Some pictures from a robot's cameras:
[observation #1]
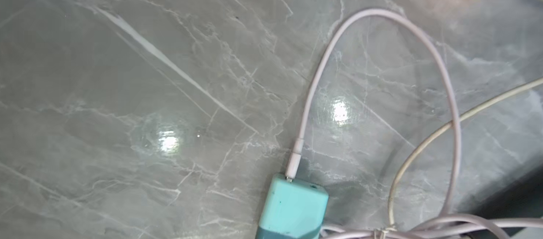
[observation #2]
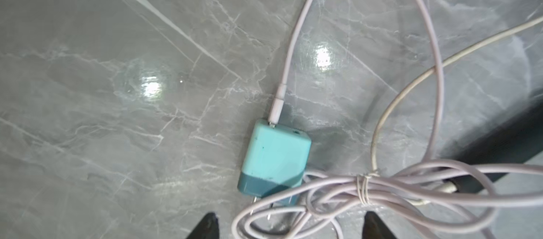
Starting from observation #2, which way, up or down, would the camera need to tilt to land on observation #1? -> Up.
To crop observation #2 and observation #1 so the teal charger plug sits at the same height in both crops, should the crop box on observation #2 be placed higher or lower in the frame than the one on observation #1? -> Higher.
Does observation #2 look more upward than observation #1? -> No.
